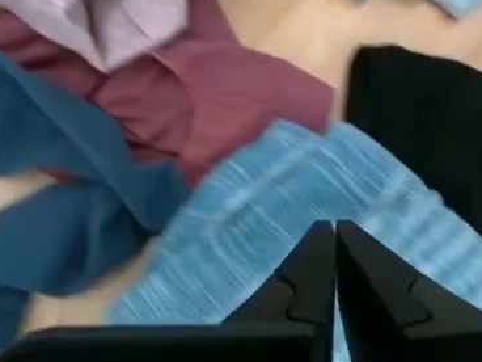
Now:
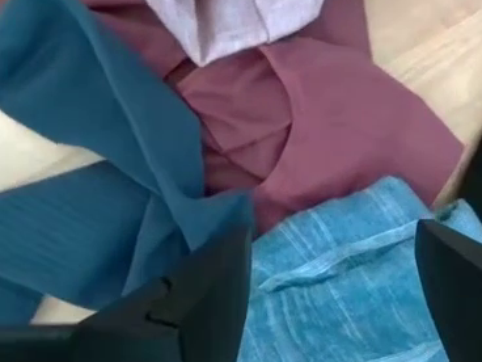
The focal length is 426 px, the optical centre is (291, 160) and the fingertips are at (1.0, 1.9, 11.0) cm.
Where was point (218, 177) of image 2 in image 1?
[144, 160]
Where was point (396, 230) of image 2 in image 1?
[295, 151]
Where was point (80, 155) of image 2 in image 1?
[30, 187]
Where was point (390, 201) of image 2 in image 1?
[285, 134]
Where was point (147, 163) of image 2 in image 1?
[88, 157]
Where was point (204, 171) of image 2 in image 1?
[133, 158]
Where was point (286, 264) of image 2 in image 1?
[216, 204]
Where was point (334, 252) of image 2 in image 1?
[252, 182]
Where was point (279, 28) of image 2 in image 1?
[157, 33]
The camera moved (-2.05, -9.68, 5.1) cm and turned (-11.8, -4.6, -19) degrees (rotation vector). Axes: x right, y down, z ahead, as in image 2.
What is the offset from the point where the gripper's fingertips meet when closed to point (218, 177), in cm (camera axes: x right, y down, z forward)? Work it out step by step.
Match in image 1: (144, 160)
Lens distortion: small
Corrected for the turn = (144, 160) rotated by (11.8, 4.6, 19) degrees = (199, 30)
Shift in y = 30 - 177 = -147 px
Pixels from centre = 30 - 160 = -130 px
Depth = (focal length * move down - pixels from centre * move ahead) / shift = (426 * (-9.68) - (-130) * 5.1) / (-147) = (-4123.68 - (-663)) / (-147) = -3460.68 / (-147) = 23.5 cm
Right of the camera = (x - centre x) * depth / focal length = (218 - 291) * 23.5 / 426 = -4.0 cm
Down from the camera = (y - centre y) * depth / focal length = (177 - 160) * 23.5 / 426 = 0.9 cm
From the fingertips = (right, down, depth) - fingertips = (-4.0, 0.9, 23.5) - (1.0, 1.9, 11.0) = (-5.0, -1.0, 12.5) cm
Would the fingertips close on that exact spot? no
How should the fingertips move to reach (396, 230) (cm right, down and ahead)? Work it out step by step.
Match in image 1: (295, 151)
Lens distortion: small
Corrected for the turn = (295, 151) rotated by (11.8, 4.6, 19) degrees = (347, 71)
Shift in y = 71 - 230 = -159 px
Pixels from centre = 71 - 160 = -89 px
Depth = (focal length * move down - pixels from centre * move ahead) / shift = (426 * (-9.68) - (-89) * 5.1) / (-159) = (-4123.68 - (-453.9)) / (-159) = -3669.78 / (-159) = 23.1 cm
Right of the camera = (x - centre x) * depth / focal length = (396 - 291) * 23.1 / 426 = 5.7 cm
Down from the camera = (y - centre y) * depth / focal length = (230 - 160) * 23.1 / 426 = 3.8 cm
From the fingertips = (right, down, depth) - fingertips = (5.7, 3.8, 23.1) - (1.0, 1.9, 11.0) = (4.7, 1.9, 12.1) cm
Would the fingertips close on that exact spot? no
